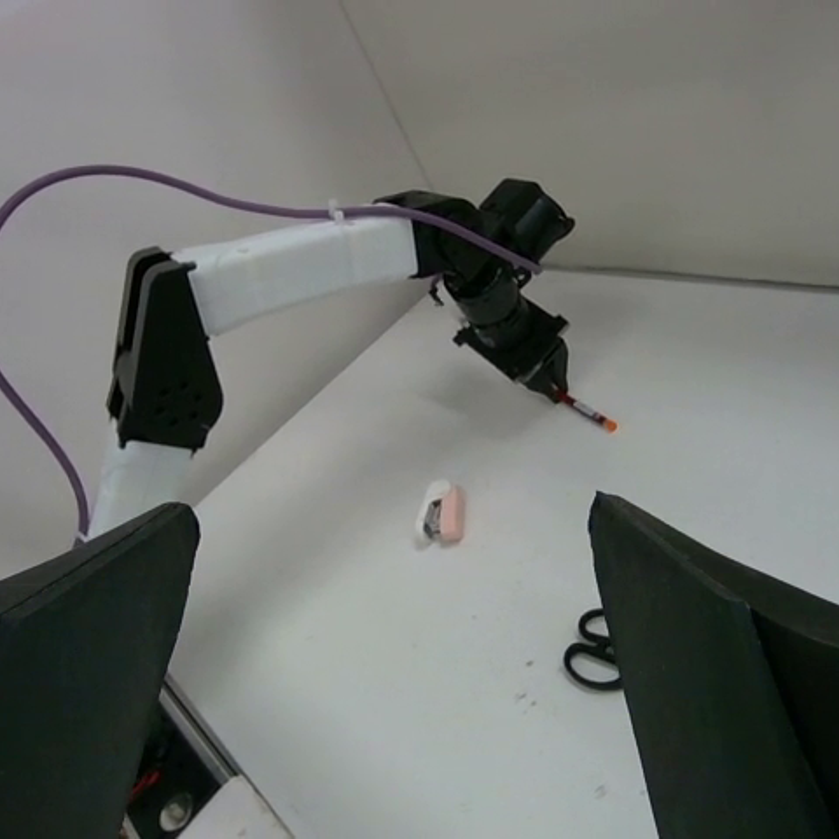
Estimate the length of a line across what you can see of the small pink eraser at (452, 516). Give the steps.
Physical size ≈ 5.9 cm
Endpoints: (450, 543), (455, 485)
Size in the image = √((455 - 450)² + (543 - 485)²) = 58 px
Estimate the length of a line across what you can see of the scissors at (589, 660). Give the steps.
Physical size ≈ 5.4 cm
Endpoints: (579, 619), (596, 689)
Size in the image = √((596 - 579)² + (689 - 619)²) = 72 px
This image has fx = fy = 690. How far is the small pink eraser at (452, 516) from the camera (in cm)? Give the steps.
Depth = focal length · physical size / size in the image = 690 · 5.9 / 58 = 70.2 cm
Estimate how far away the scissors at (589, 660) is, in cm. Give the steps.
Depth = focal length · physical size / size in the image = 690 · 5.4 / 72 = 51.8 cm
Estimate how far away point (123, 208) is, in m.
0.812
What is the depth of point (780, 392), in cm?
62.8
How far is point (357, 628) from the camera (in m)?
0.633
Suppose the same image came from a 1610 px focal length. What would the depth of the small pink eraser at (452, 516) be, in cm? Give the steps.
Depth = focal length · physical size / size in the image = 1610 · 5.9 / 58 = 163.8 cm
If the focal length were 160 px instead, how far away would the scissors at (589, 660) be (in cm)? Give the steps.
Depth = focal length · physical size / size in the image = 160 · 5.4 / 72 = 12.0 cm
